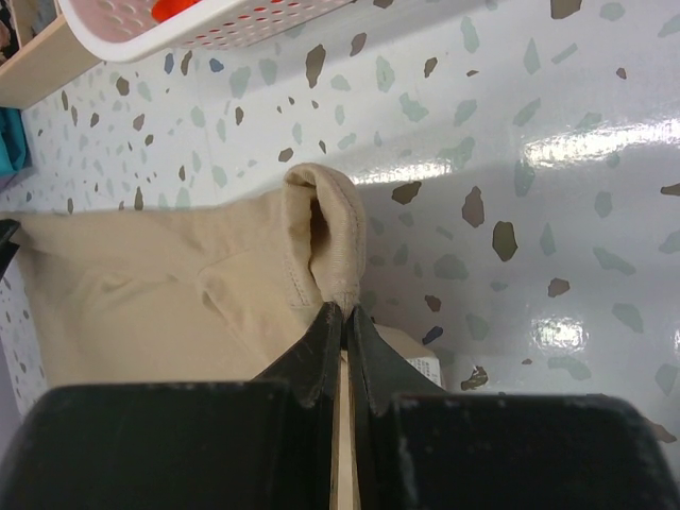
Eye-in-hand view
- Could you tell me how far apart the spot at pixel (x=53, y=52) and the spot at pixel (x=91, y=192) really are in cm? Number only.
= 13.5
- The spot at pixel (x=53, y=52) — depth in cm? Number only.
= 35.3
- Which is nearer to us in this shot, the spot at pixel (x=561, y=38) or the spot at pixel (x=91, y=192)?
= spot at pixel (x=561, y=38)
- Measure the straight-line distance from the spot at pixel (x=180, y=475) to the spot at pixel (x=213, y=261). Give it in cm. Number only.
= 33.0
